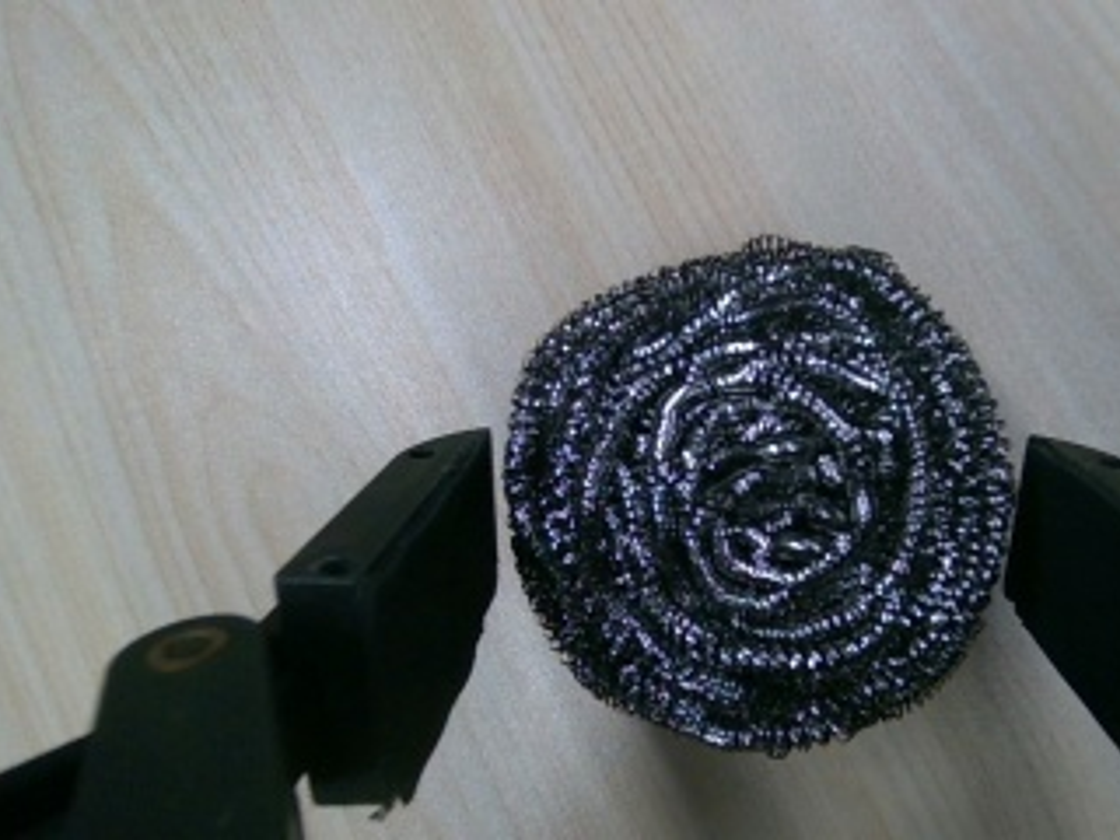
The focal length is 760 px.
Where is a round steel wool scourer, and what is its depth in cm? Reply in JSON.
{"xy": [757, 477], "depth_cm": 7.8}
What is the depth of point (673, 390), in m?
0.079
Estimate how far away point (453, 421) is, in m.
0.121
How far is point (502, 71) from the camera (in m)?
0.122
